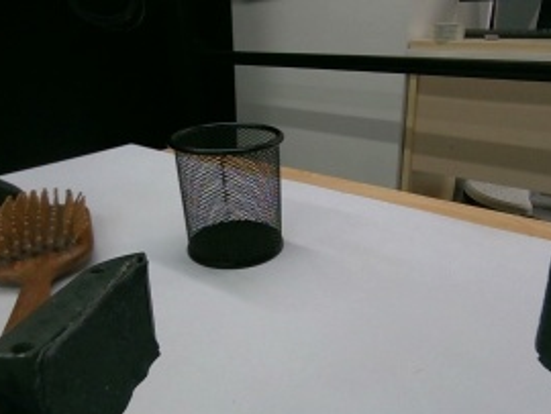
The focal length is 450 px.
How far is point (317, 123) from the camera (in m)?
1.706
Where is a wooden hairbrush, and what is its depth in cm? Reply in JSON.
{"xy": [33, 239], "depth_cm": 36.6}
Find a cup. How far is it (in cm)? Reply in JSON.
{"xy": [225, 151], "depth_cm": 30.8}
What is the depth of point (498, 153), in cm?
138.8
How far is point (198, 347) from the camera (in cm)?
26.9
